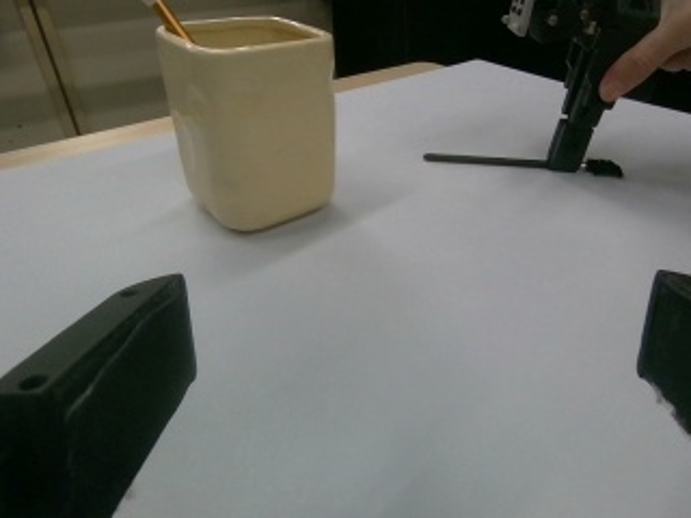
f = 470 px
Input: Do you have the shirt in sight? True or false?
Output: False.
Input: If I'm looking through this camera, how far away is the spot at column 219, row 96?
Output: 9.4 inches.
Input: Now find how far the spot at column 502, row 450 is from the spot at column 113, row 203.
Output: 11.4 inches.
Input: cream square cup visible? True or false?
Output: True.
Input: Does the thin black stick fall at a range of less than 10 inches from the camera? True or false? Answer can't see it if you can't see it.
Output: False.
